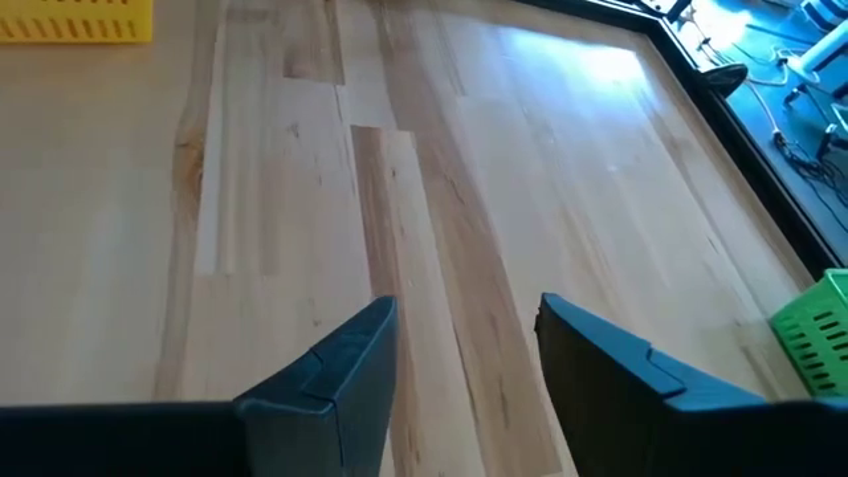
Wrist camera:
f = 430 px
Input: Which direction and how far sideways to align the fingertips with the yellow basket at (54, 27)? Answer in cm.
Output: That's 22.1 cm to the left.
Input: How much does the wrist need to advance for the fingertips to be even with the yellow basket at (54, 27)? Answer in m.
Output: 0.168 m.
